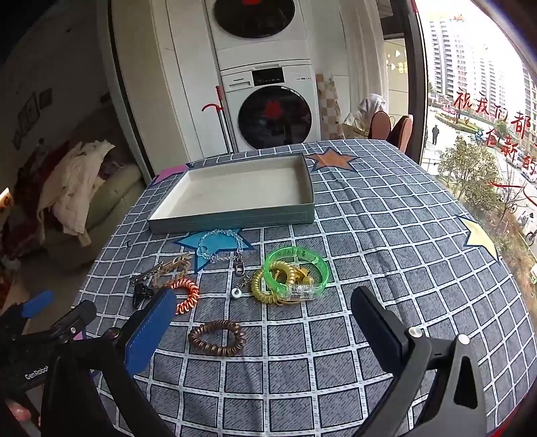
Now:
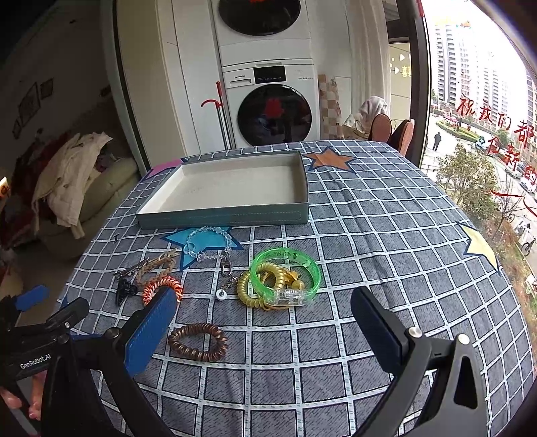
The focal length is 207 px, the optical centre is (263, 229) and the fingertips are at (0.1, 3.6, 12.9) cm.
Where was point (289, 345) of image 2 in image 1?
[302, 336]
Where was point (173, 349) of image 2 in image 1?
[194, 346]
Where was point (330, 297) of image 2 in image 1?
[338, 290]
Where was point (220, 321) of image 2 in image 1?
[236, 318]
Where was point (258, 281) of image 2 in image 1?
[271, 279]
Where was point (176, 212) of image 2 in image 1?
[186, 217]
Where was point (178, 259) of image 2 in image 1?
[192, 261]
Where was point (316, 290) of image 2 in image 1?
[325, 284]
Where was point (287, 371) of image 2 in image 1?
[301, 361]
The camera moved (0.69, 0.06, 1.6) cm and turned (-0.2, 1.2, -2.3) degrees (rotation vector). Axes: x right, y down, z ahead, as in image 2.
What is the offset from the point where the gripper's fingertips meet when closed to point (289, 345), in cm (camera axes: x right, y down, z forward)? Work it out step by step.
In image 1: (302, 336)
Lens distortion: too large to triangulate
Depth ≈ 16.7 cm
Right of the camera ≈ 2.4 cm
Down from the camera ≈ 10.6 cm
Offset = (right, down, depth) - fingertips = (2.4, 10.6, 16.7) - (0.1, 3.6, 12.9) = (2.3, 7.0, 3.8) cm
If I closed now, would that point be between the fingertips? no
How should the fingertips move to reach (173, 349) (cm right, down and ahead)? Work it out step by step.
In image 1: (194, 346)
Lens distortion: too large to triangulate
Depth ≈ 16.2 cm
Right of the camera ≈ -8.6 cm
Down from the camera ≈ 11.6 cm
Offset = (right, down, depth) - fingertips = (-8.6, 11.6, 16.2) - (0.1, 3.6, 12.9) = (-8.7, 8.0, 3.3) cm
If I closed now, would that point be between the fingertips? no
